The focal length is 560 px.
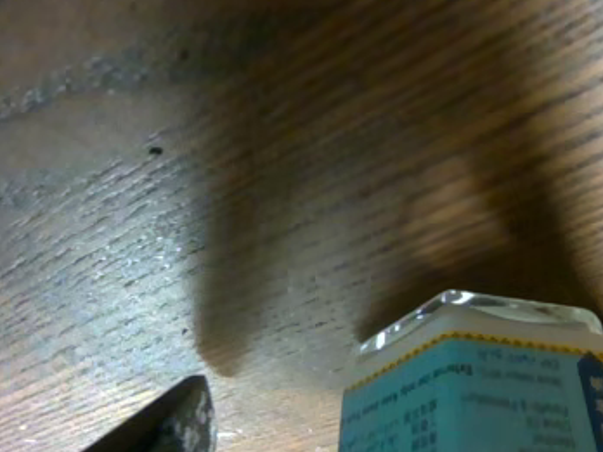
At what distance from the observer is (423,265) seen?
0.252 ft

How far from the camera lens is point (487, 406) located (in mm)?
65

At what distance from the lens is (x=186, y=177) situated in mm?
71

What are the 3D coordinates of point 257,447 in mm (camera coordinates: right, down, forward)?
(-9, 47, 124)

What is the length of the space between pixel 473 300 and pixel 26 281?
0.066 m

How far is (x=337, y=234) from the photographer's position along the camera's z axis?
0.245ft

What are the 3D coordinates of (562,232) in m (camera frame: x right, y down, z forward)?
(0.034, 0.001, 0.069)

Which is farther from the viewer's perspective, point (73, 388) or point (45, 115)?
point (73, 388)

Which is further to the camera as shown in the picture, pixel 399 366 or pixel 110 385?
pixel 110 385

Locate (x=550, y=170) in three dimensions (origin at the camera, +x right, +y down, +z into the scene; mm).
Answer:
(29, -6, 62)

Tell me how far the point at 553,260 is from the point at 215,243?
4.6 cm

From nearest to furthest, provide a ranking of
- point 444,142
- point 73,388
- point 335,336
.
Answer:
point 444,142, point 335,336, point 73,388

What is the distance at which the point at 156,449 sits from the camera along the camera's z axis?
7.6 cm

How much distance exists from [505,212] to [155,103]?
0.141 ft

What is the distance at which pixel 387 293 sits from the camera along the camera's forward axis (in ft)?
0.269

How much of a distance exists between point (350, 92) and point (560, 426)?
1.84 inches

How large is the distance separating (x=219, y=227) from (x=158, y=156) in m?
0.013

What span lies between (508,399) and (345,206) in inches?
1.21

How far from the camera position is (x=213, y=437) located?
0.090 metres

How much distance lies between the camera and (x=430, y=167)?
2.54 inches

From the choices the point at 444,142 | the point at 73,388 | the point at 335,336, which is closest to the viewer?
the point at 444,142

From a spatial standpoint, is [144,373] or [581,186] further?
[144,373]

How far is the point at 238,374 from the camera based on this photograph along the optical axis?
0.338ft
